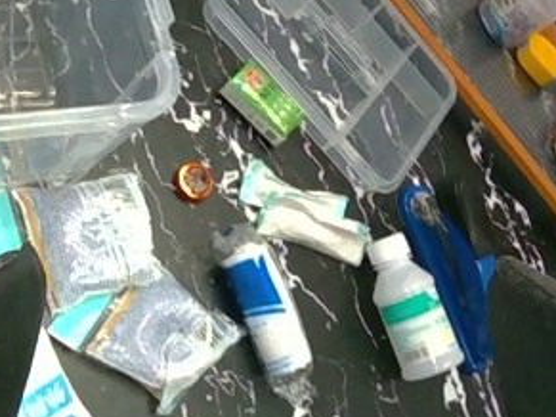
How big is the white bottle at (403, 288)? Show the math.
Actual size ~ 9.9 cm
Opposite edges: (383, 237), (436, 373)
Apparent size = sqrt((436 - 383)**2 + (373 - 237)**2) = 146 px
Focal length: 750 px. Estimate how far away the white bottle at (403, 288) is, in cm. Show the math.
Distance from the camera = focal length * actual size / apparent size = 750 * 9.9 / 146 = 50.9 cm
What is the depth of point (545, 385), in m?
0.12
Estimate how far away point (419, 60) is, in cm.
63.9
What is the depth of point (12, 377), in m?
0.13
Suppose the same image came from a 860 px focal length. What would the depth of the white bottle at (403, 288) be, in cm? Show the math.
Distance from the camera = focal length * actual size / apparent size = 860 * 9.9 / 146 = 58.3 cm
